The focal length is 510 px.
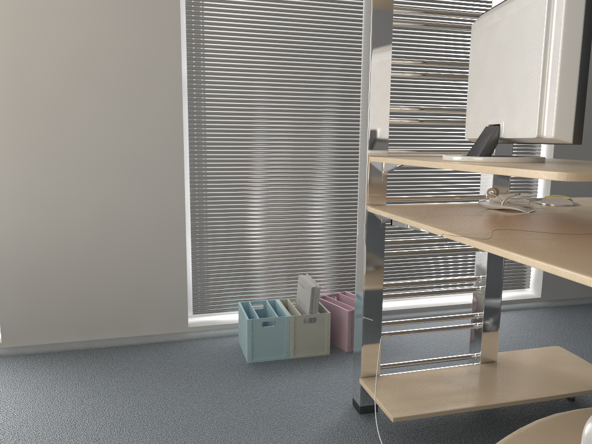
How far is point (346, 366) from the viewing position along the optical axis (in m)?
2.16

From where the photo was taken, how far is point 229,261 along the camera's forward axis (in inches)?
99.5

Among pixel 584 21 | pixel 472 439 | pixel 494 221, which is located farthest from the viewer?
pixel 472 439

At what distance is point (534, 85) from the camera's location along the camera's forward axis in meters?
1.11

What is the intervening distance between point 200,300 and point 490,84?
5.58 feet

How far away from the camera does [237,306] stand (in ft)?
8.42

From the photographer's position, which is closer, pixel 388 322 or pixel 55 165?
pixel 388 322

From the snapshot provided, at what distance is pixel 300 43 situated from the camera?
2447mm

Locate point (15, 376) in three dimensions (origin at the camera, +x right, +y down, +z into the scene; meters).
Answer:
(-1.11, 0.61, 2.04)

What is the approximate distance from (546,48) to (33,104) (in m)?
1.93

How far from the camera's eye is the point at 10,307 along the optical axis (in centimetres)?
223

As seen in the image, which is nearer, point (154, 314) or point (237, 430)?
point (237, 430)

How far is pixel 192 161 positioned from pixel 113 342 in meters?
0.91

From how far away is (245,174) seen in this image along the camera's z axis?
2.47 meters

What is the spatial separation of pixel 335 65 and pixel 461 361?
1.49 meters

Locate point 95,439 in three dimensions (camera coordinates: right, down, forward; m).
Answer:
(-0.63, 0.69, 1.61)

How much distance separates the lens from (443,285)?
2863 millimetres

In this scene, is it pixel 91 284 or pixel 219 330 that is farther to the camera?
pixel 219 330

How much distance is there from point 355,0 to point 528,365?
180cm

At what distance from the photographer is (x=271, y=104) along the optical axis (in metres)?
2.46

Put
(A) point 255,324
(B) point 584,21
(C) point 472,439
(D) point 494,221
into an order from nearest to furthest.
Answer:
1. (B) point 584,21
2. (D) point 494,221
3. (C) point 472,439
4. (A) point 255,324

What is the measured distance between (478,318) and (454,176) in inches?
43.2

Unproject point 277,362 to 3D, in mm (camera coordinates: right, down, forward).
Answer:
(-78, 600, 2186)
